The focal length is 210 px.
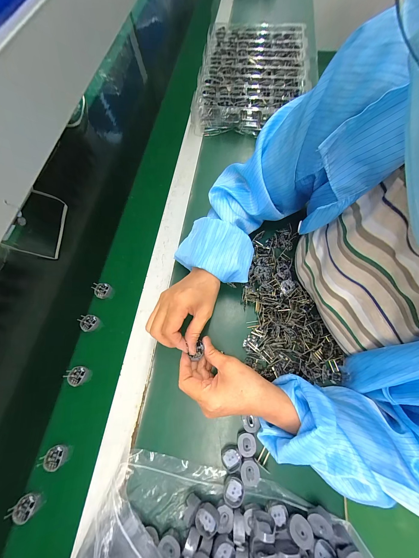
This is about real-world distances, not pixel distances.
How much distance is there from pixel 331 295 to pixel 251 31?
81.3cm

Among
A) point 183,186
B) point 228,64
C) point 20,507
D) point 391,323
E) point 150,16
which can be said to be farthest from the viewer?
point 150,16

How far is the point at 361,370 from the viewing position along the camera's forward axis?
0.28 metres

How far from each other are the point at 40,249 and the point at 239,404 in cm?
61.8

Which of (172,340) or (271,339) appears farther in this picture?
(271,339)

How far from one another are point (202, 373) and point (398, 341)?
240 millimetres

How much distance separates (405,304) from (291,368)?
17.5cm

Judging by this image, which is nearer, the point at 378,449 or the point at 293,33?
the point at 378,449

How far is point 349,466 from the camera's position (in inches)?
9.69

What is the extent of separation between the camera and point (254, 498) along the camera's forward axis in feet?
0.95

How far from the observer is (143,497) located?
294mm

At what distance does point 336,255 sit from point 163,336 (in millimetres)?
243

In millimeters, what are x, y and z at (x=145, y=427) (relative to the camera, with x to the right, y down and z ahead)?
(-96, 220, 321)

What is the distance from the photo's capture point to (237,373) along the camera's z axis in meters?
0.27

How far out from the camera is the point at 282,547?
0.846 feet

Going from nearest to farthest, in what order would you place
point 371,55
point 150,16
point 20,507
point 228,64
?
1. point 371,55
2. point 20,507
3. point 228,64
4. point 150,16

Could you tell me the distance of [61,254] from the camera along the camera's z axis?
23.82 inches

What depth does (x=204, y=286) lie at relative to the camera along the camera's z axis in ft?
0.97

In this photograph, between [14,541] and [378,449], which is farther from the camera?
[14,541]

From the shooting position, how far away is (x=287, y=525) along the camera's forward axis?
0.886 ft

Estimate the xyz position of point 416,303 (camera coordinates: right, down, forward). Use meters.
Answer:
(0.212, 0.025, 0.215)

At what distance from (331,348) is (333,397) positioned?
0.227 ft

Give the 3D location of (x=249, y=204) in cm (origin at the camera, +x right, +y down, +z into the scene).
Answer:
(6.9, -13.0, 36.5)
